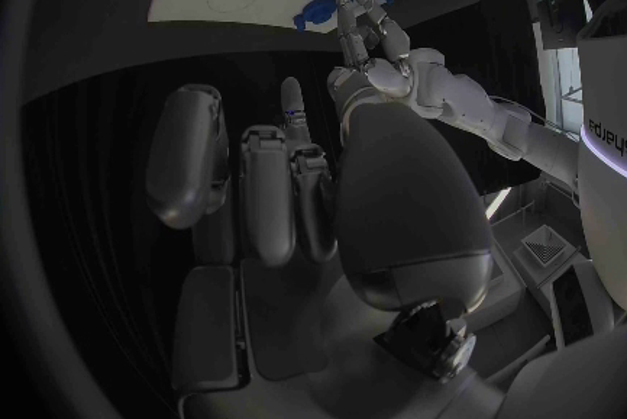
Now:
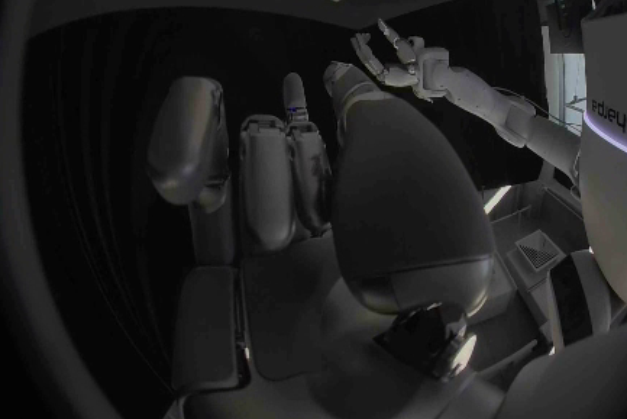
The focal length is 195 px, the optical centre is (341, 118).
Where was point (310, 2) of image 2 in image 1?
[299, 37]
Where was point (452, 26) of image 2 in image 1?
[444, 37]
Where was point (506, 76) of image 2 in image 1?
[500, 80]
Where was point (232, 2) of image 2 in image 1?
[219, 48]
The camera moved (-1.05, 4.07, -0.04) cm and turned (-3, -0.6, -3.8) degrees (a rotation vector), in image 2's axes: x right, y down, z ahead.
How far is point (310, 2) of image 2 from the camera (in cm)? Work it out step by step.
Same point in image 1: (299, 37)
Lens distortion: too large to triangulate
Depth ≈ 44.1 cm
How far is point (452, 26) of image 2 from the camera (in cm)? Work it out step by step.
Same point in image 1: (444, 37)
Lens distortion: too large to triangulate
Depth ≈ 108.9 cm
